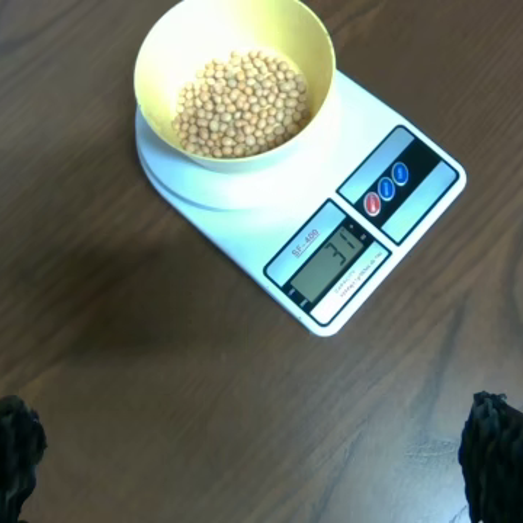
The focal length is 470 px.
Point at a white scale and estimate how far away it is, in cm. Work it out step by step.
Position in the image: (317, 220)
Edge pixels: (217, 245), (358, 86)
Span in the image = sqrt((358 - 217)^2 + (245 - 86)^2) = 213 px
Real span: about 15.1 cm
Depth = focal length * real span / span in the image = 470 * 15.1 / 213 = 33.3 cm
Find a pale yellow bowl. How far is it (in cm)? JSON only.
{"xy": [208, 28], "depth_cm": 30.8}
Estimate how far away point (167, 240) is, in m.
0.342
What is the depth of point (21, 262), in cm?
34.9
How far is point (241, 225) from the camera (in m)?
0.315
